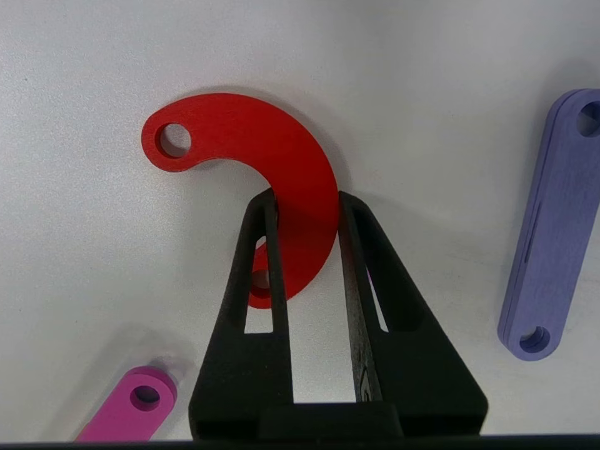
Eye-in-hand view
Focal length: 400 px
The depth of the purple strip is 12.2 centimeters.
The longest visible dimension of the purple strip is 8.7 centimeters.
